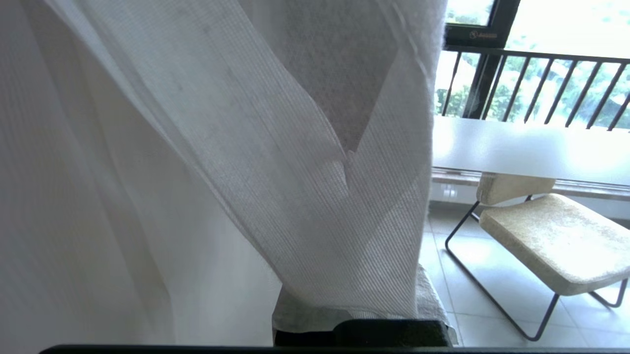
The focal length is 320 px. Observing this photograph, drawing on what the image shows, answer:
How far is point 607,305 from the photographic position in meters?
1.64

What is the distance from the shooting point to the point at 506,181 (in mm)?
1592

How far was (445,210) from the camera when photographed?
7.131 feet

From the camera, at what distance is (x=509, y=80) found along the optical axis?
182.0 cm

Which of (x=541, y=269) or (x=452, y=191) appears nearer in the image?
(x=541, y=269)

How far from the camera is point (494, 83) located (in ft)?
6.02

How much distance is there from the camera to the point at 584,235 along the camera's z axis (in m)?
1.50

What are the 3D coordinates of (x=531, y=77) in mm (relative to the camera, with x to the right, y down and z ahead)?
(1213, -613, 1798)

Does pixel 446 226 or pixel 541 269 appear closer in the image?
pixel 541 269

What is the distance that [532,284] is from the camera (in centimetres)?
170.7

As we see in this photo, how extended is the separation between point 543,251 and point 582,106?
1.05m

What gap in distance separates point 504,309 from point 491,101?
1.17 m

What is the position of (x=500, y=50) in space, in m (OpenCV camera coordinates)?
(1.011, -0.750, 1.754)

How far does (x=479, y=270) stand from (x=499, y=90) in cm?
104.2

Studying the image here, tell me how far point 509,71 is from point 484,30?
27.2cm

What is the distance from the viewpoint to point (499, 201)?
1.65m
